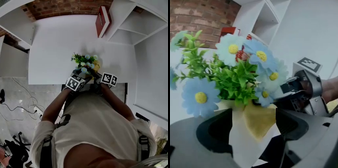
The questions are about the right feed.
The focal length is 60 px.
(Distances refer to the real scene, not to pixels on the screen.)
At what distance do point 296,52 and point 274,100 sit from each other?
20.21 inches

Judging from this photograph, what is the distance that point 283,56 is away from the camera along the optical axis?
460 mm

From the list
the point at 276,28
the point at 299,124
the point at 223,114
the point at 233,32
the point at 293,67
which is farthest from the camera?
the point at 276,28

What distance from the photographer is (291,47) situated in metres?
0.401

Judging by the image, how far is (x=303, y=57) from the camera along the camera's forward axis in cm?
12.8

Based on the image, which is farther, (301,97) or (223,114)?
(301,97)

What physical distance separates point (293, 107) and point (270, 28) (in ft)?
2.157

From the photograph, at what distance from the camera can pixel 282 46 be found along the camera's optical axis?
43.8 cm

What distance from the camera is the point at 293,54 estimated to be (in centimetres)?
40.6

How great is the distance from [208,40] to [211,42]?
0.113 ft

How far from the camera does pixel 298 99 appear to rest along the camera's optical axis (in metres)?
0.129

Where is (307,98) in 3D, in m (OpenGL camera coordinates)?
(0.110, -0.031, -0.097)

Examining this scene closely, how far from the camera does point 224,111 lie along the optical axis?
0.238 ft

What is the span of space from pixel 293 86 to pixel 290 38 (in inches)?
21.15

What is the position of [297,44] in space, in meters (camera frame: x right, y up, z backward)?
(0.360, 0.323, -0.366)

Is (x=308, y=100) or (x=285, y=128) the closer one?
(x=285, y=128)

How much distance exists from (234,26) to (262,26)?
307 millimetres

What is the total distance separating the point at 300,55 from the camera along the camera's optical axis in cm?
37.8

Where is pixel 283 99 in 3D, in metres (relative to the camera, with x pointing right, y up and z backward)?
(0.057, -0.031, -0.106)

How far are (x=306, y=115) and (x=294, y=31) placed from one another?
0.641m

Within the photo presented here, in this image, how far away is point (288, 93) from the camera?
0.313 ft

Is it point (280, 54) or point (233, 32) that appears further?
point (280, 54)

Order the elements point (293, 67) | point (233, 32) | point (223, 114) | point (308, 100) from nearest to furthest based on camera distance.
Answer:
point (223, 114)
point (308, 100)
point (293, 67)
point (233, 32)
